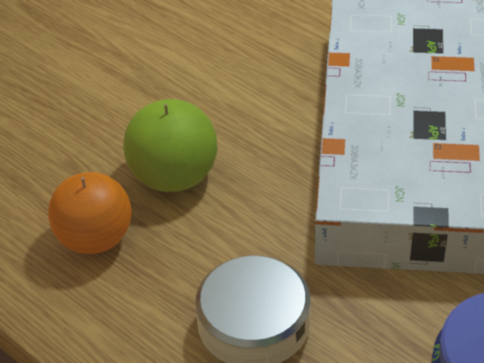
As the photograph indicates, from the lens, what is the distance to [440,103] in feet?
3.07

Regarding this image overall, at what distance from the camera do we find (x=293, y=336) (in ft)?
2.67

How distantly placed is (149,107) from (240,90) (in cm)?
13.6

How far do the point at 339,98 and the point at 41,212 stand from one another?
10.49 inches

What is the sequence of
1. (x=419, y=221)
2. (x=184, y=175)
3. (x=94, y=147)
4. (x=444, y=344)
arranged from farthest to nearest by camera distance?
(x=94, y=147)
(x=184, y=175)
(x=419, y=221)
(x=444, y=344)

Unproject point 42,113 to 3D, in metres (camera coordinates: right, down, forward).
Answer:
(-0.181, -0.062, 1.026)

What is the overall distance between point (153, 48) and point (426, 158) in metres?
0.32

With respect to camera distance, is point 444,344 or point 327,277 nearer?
point 444,344

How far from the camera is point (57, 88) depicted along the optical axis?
1048 millimetres

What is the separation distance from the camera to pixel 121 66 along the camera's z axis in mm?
1066

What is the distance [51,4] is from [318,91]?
0.30 meters

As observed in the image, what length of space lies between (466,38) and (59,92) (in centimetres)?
37.3

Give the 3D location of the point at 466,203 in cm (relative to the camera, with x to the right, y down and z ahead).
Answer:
(17.1, 1.6, 86.0)

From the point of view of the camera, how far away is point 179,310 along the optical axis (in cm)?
86.9

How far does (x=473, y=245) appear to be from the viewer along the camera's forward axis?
857mm

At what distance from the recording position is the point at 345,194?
870mm

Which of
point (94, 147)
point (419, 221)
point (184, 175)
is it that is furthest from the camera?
point (94, 147)

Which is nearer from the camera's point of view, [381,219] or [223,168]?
[381,219]

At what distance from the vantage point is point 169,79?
1.05m

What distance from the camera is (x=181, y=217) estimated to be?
0.93m

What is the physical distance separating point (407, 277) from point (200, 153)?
19.3 centimetres

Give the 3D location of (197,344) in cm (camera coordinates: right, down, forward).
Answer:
(-3.3, 12.2, 84.6)
